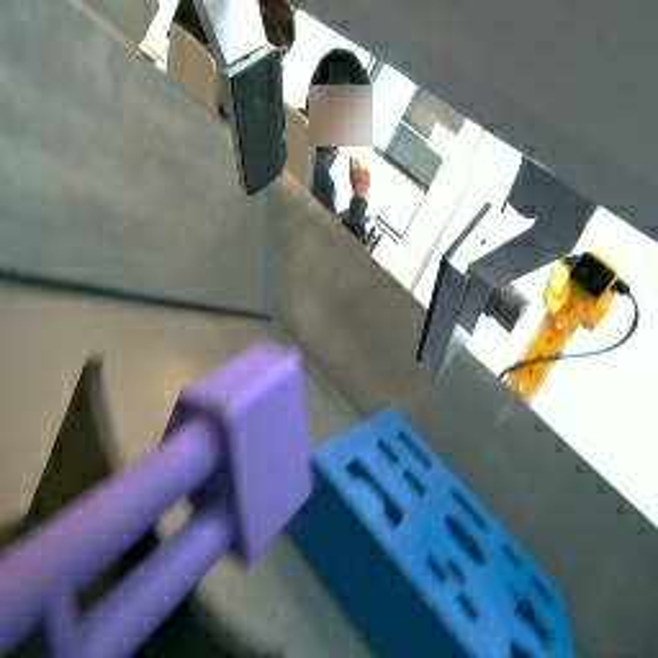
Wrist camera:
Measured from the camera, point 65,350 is 11.2 inches away.
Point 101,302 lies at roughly 14.0 inches from the camera.
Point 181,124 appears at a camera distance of 18.9 inches.
